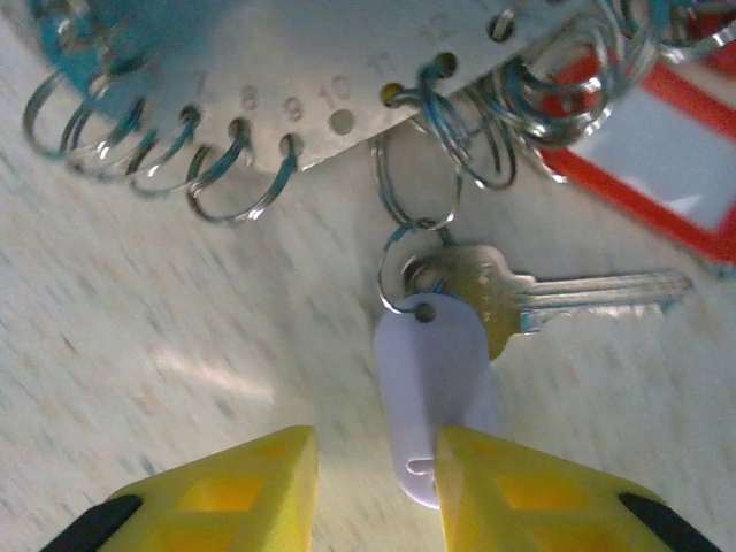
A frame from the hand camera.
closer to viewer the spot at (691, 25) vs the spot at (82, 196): spot at (691, 25)
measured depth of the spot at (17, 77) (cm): 9.1
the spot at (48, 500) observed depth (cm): 11.3
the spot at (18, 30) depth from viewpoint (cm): 8.8
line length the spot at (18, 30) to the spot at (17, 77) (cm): 0.9
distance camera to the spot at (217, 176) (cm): 8.8
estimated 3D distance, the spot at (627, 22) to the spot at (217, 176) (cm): 7.7
